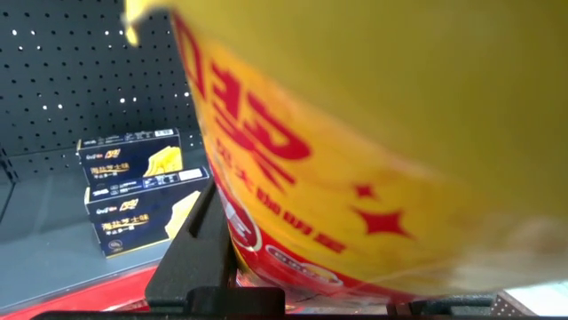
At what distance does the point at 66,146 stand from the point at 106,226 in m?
0.271

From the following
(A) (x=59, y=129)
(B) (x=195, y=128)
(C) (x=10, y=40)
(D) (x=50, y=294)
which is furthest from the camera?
(B) (x=195, y=128)

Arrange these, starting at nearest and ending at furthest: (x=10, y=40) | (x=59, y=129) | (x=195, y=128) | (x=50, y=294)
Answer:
(x=50, y=294), (x=10, y=40), (x=59, y=129), (x=195, y=128)

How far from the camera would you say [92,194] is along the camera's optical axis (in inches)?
15.01

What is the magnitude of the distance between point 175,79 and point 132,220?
31.5 cm

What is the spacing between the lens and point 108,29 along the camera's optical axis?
1.629 feet

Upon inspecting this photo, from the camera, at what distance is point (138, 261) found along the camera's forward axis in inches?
16.94

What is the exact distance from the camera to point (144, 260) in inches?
17.04

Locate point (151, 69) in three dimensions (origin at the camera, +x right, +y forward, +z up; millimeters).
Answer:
(-261, 566, 179)

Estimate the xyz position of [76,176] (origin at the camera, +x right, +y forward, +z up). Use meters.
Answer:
(-0.414, 0.574, -0.032)

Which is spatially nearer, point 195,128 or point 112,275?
point 112,275

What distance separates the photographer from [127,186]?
0.404 metres

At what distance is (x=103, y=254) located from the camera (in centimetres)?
43.2

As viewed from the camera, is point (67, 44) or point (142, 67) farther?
point (142, 67)

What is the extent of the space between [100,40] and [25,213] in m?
0.322

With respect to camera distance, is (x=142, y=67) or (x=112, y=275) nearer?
(x=112, y=275)

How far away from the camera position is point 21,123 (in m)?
0.505

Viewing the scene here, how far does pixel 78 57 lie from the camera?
49.6 centimetres

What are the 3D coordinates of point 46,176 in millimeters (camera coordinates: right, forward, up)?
(-469, 566, -31)

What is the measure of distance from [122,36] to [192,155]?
279 mm

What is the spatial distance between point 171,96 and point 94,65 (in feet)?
0.483

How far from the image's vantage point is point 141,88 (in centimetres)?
57.6

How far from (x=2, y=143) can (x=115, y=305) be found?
36.5cm
